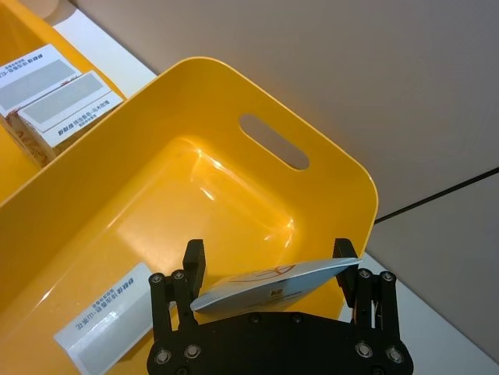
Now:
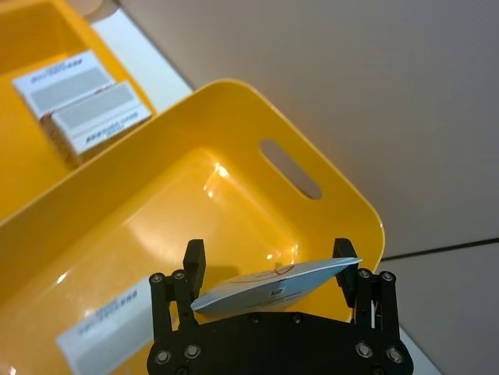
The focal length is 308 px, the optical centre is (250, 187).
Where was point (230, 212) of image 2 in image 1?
[220, 197]
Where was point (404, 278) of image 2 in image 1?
[402, 235]
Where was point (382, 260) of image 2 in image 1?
[376, 222]
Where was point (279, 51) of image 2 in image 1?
[244, 22]
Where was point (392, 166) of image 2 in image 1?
[374, 120]
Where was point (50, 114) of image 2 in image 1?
[16, 111]
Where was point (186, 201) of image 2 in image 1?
[174, 192]
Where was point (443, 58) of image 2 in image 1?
out of view
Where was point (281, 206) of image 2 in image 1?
[271, 183]
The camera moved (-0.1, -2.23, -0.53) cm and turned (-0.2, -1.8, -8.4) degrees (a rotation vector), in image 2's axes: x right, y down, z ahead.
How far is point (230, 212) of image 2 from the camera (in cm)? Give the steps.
Match in image 1: (220, 197)
Lens distortion: small
Corrected for the turn = (220, 197) rotated by (0.2, 1.8, 8.4) degrees = (229, 192)
Disparity in y = 192 - 212 = -20 px
Pixels from centre = 192 - 187 = 5 px
Depth = (focal length × move down - pixels from centre × move ahead) / disparity = (308 × (-2.23) - 5 × (-0.53)) / (-20) = (-686.84 - (-2.65)) / (-20) = -684.19 / (-20) = 34.2 cm
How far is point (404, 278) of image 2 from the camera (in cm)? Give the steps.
Match in image 1: (402, 235)
Lens distortion: small
Corrected for the turn = (402, 235) rotated by (0.2, 1.8, 8.4) degrees = (405, 257)
Disparity in y = 257 - 278 = -21 px
Pixels from centre = 257 - 187 = 70 px
Depth = (focal length × move down - pixels from centre × move ahead) / disparity = (308 × (-2.23) - 70 × (-0.53)) / (-21) = (-686.84 - (-37.1)) / (-21) = -649.74 / (-21) = 30.9 cm
